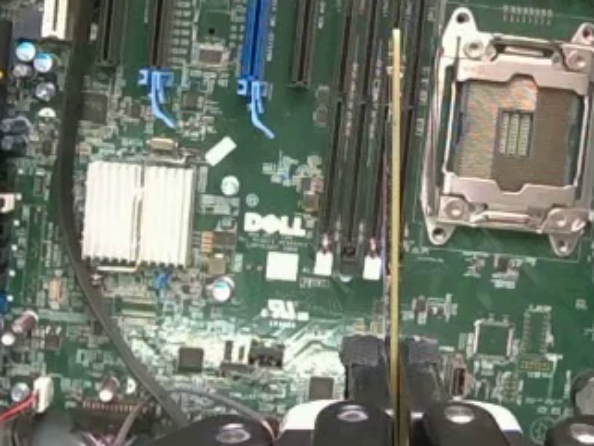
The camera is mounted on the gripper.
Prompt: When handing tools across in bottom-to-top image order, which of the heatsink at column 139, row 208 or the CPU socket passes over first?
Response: the heatsink

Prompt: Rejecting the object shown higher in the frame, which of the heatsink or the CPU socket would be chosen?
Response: the heatsink

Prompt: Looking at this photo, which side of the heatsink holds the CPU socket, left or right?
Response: right

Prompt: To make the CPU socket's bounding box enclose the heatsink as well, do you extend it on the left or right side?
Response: left

